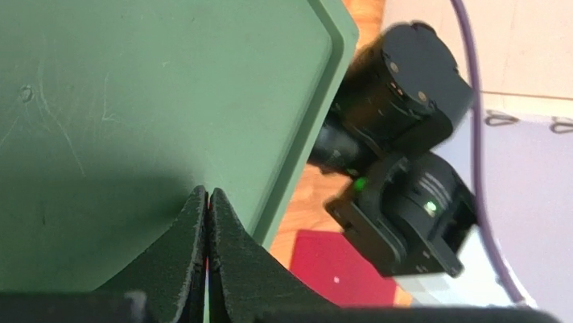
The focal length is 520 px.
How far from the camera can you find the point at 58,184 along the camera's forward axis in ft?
0.389

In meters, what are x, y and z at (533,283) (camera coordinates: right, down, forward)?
(0.378, 0.188, 0.880)

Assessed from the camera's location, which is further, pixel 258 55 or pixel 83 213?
pixel 258 55

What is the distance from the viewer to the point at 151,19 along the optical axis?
0.441 ft

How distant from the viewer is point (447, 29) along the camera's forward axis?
64.1cm

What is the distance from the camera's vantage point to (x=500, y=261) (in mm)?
389

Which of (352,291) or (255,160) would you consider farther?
(352,291)

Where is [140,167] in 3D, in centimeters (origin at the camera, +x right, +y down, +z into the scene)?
(-4.0, 0.2, 13.9)

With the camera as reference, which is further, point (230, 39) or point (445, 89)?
point (445, 89)

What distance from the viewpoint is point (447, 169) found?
0.379 m

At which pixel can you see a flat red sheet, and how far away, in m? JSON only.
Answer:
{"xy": [335, 268], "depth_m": 0.688}

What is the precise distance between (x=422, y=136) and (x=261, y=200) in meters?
0.170

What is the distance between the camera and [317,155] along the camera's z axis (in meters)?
0.357

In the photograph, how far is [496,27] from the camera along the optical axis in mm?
612

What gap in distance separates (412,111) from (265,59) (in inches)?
6.01

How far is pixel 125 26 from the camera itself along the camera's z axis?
12.8 cm

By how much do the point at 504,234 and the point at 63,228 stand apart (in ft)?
2.872

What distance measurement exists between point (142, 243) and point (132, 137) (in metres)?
0.030
